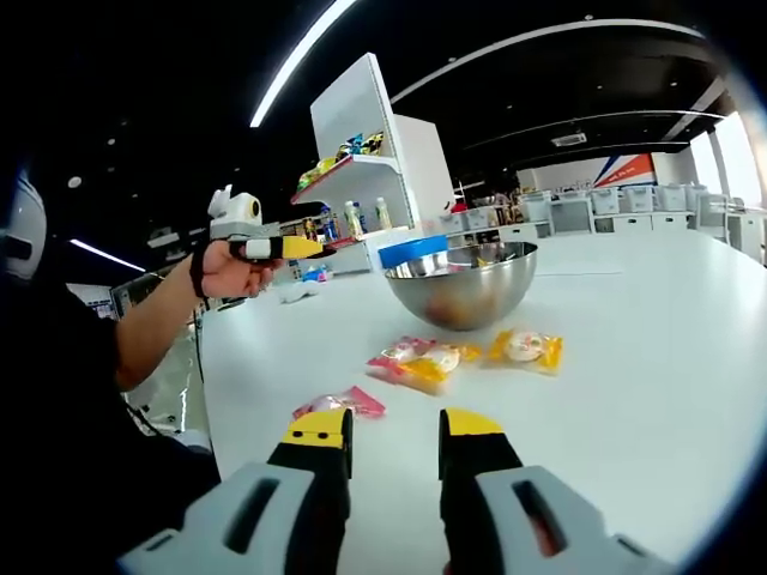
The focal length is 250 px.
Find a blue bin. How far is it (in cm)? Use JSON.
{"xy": [398, 254], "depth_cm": 102.0}
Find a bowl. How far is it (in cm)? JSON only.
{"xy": [461, 288], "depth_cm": 23.4}
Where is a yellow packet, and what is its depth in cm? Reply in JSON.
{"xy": [525, 350], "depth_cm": 20.1}
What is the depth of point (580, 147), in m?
4.478
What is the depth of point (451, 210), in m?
2.800
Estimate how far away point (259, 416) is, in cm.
20.9
